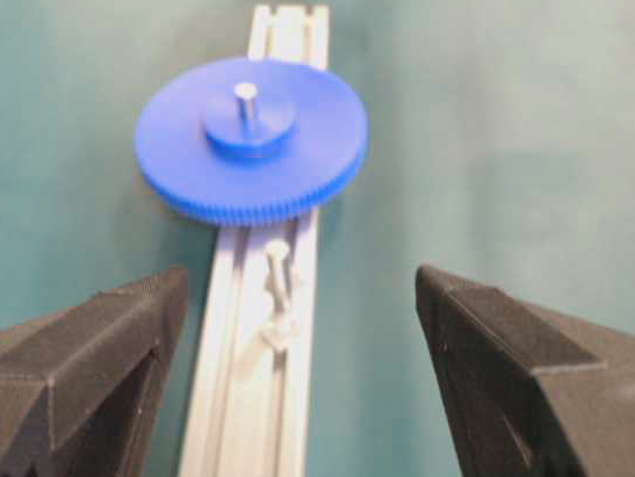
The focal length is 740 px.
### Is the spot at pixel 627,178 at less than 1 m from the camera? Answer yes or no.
yes

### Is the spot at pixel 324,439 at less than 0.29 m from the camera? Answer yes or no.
no

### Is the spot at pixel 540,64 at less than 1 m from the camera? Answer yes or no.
yes

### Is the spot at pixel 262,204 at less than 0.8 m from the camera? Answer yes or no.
yes

